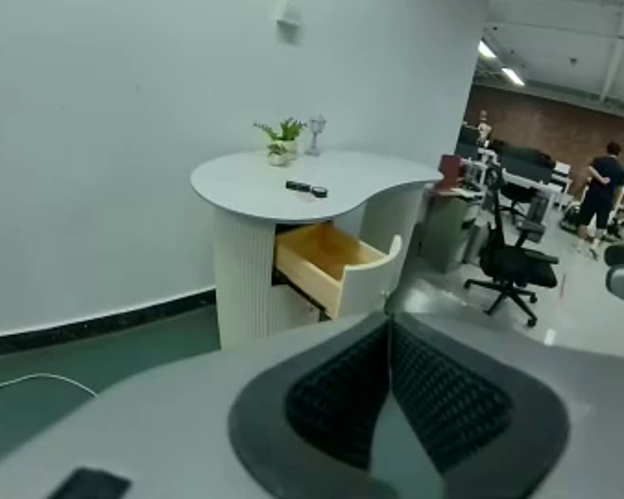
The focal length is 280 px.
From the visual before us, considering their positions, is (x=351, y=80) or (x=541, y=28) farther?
(x=541, y=28)

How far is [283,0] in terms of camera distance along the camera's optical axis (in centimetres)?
86.1

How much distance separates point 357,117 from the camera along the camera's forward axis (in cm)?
141.7

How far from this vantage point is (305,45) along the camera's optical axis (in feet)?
3.387

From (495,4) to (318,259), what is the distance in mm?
3548

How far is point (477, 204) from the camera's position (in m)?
2.092

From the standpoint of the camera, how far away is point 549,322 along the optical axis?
179.5 centimetres

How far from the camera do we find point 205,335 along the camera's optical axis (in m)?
1.319

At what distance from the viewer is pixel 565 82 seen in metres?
2.896

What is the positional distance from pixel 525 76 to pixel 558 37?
1547 millimetres

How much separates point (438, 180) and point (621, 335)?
92.14 inches

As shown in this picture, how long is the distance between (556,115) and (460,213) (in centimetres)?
384.6

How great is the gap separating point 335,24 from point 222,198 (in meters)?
1.008

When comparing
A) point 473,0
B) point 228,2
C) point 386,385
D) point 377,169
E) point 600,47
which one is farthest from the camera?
point 600,47

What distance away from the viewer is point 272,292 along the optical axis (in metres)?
0.910

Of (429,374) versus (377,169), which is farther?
(377,169)

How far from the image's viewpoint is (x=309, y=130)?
127.0 cm

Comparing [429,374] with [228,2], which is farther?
[228,2]

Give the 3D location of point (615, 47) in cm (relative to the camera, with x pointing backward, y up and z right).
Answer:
(-133.6, 205.8, 325.2)

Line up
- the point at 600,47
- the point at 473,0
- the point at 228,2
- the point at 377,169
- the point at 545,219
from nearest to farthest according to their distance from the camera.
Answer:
the point at 228,2 → the point at 377,169 → the point at 473,0 → the point at 600,47 → the point at 545,219

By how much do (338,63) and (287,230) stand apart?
0.901m

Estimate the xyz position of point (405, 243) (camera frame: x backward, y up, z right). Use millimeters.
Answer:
(-1461, 23, 495)

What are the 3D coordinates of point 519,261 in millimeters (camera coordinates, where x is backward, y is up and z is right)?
(-1680, -160, 1459)
